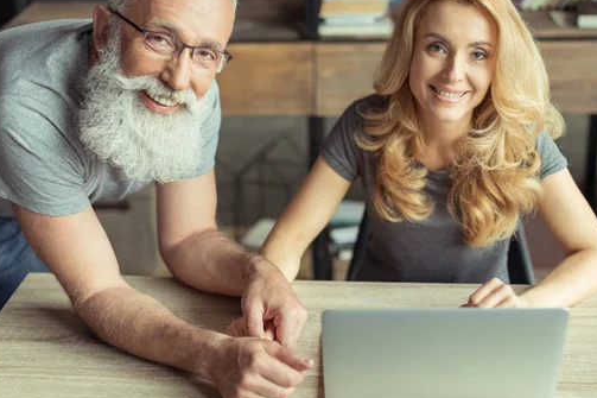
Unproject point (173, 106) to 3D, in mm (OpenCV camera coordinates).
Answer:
(-221, -164, 1599)

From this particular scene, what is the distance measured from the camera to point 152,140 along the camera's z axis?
1621 millimetres

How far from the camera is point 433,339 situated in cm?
123

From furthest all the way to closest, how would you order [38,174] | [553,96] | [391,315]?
[553,96] → [38,174] → [391,315]

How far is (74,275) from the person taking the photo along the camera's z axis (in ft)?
5.16

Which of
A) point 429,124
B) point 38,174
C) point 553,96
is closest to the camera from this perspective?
point 38,174

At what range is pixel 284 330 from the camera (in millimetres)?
1488

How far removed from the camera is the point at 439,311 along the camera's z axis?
119cm

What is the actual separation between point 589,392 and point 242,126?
3.79 metres

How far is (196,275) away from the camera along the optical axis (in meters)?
1.69

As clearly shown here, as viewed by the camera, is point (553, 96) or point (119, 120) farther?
point (553, 96)

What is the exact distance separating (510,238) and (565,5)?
135 cm

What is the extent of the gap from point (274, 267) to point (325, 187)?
0.97 feet

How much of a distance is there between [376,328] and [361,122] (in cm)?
78

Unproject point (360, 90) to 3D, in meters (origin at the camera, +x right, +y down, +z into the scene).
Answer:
(0.20, -0.35, 2.93)

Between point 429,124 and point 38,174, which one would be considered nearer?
point 38,174

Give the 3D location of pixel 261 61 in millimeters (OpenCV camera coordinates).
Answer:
(-120, -448, 2923)

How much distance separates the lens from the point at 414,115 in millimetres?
1852

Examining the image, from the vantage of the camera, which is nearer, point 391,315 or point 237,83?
point 391,315

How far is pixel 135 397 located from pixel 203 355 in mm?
119

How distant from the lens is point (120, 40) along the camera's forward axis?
159 centimetres

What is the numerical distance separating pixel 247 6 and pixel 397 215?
5.06ft

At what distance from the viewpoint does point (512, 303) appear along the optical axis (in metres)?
1.49
